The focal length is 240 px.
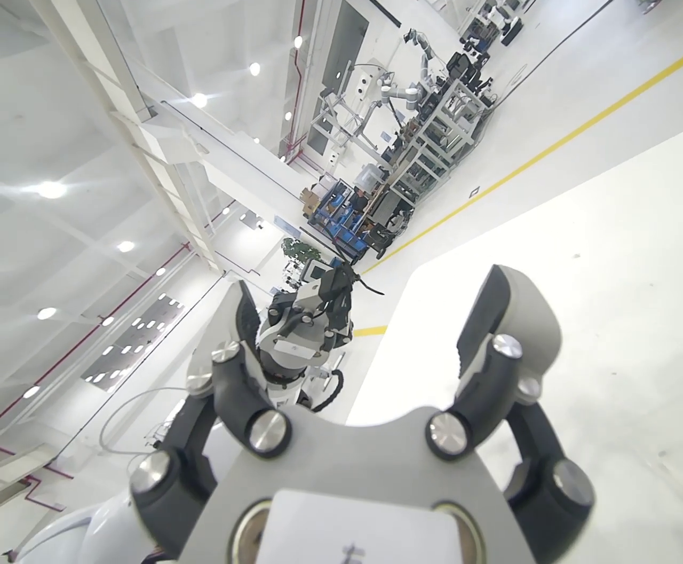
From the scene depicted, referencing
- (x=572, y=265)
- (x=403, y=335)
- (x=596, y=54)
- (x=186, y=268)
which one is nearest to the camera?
(x=572, y=265)

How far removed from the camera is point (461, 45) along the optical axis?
4653 millimetres

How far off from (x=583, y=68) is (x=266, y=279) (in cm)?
700.3

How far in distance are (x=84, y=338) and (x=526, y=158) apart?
28.061 feet

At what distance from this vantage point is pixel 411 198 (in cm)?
442.8

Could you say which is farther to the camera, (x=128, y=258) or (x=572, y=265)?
(x=128, y=258)

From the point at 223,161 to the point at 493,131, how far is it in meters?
4.253

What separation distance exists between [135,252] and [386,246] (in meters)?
5.492

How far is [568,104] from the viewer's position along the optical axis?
6.717ft

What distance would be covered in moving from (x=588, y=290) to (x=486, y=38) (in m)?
6.527

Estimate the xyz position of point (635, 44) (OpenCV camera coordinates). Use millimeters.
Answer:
(2007, -1613, 1718)

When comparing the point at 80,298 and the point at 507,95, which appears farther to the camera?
the point at 80,298

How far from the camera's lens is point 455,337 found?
476mm

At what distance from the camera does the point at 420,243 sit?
3.131 metres

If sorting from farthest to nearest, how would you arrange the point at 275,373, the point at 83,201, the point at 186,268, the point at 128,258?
the point at 186,268 > the point at 128,258 > the point at 83,201 > the point at 275,373

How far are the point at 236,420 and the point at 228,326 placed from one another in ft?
0.121

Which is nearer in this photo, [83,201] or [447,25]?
[83,201]

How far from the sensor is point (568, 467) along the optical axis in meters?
0.060

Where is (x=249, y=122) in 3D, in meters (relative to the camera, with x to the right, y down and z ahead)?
(-2.508, -3.170, 5.312)

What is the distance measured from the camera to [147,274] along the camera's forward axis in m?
5.942

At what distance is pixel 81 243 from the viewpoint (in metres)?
4.132

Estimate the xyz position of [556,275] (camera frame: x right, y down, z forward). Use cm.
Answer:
(30.4, 1.8, 37.1)

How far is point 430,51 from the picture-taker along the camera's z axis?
3962 mm
